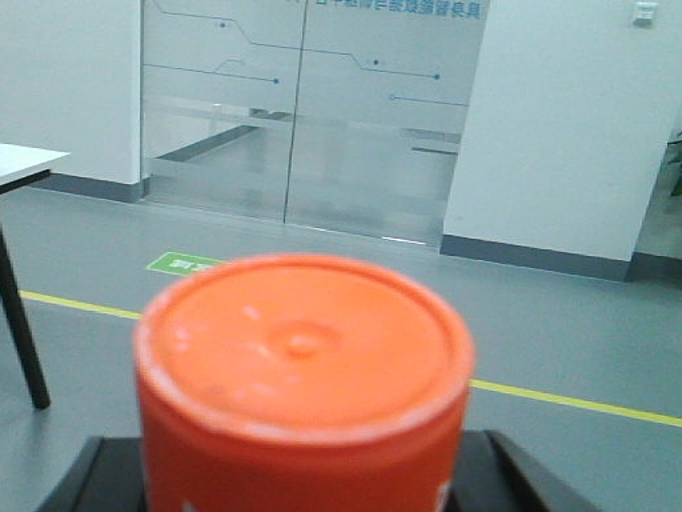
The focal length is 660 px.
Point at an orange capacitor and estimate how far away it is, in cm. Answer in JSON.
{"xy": [307, 440], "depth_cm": 7.0}
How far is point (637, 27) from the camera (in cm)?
296.6
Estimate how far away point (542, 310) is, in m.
2.880
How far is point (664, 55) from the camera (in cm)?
298.0
